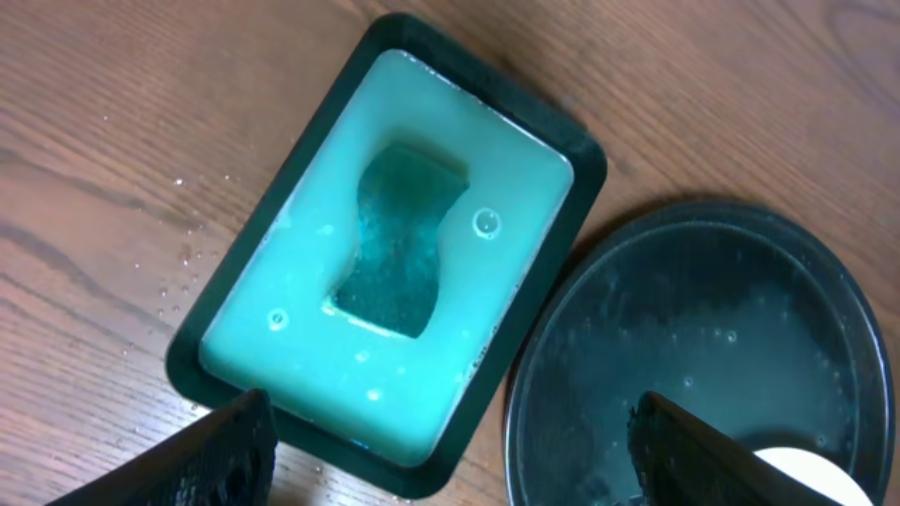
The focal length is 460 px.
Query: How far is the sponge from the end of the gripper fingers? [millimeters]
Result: I'd put it at 228 mm.
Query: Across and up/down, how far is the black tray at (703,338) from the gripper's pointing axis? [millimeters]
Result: It's 209 mm to the right and 158 mm down in the gripper's frame.
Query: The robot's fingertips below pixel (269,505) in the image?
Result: No.
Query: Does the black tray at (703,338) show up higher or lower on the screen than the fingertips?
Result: In the picture, the black tray at (703,338) appears higher than the fingertips.
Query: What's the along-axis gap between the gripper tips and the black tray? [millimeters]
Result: It's 239 mm.
